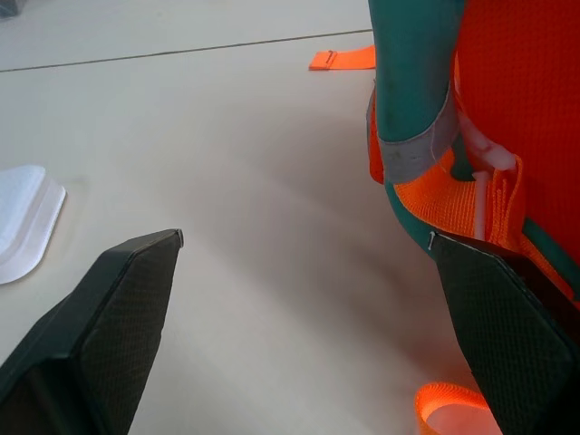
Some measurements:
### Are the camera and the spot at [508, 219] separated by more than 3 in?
yes

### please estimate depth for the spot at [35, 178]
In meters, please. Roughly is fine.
0.21 m

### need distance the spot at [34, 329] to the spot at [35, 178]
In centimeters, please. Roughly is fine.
19 cm

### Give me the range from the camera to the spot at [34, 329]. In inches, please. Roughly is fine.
2 in

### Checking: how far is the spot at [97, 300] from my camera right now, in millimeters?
61 mm

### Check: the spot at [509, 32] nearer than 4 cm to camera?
no

